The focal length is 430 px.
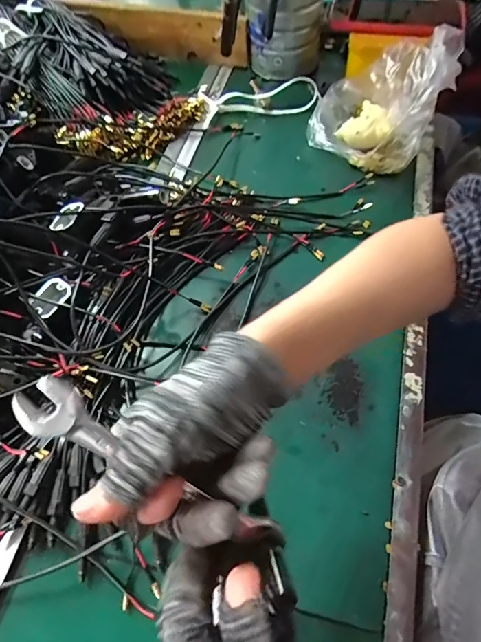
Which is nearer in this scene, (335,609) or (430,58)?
(335,609)

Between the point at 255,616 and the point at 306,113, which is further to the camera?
the point at 306,113

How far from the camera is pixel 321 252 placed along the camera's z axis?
46.3 cm

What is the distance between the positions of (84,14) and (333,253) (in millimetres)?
507

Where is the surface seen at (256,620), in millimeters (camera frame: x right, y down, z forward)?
(7, 125, 181)

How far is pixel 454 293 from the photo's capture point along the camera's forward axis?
0.29m

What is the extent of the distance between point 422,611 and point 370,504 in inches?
3.04

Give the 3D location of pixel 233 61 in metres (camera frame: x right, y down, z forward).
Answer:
(-0.010, -0.384, 0.642)

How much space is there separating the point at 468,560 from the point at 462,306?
0.553 ft

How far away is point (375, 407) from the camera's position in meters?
0.38

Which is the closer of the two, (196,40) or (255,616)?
(255,616)

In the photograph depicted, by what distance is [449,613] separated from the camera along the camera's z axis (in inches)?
10.92

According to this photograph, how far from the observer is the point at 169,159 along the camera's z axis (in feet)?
1.76

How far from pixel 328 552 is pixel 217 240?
0.31 metres

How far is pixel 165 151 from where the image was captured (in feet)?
1.82

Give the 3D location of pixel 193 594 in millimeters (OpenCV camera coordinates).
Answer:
(-22, 126, 200)

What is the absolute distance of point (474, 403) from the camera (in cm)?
42.6

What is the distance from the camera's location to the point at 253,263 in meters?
0.46

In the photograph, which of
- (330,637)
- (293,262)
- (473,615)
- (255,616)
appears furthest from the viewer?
(293,262)

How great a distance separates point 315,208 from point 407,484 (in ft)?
1.00

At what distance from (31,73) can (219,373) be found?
513mm

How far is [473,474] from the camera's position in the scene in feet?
1.17

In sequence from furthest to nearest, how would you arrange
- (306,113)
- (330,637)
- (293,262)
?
1. (306,113)
2. (293,262)
3. (330,637)
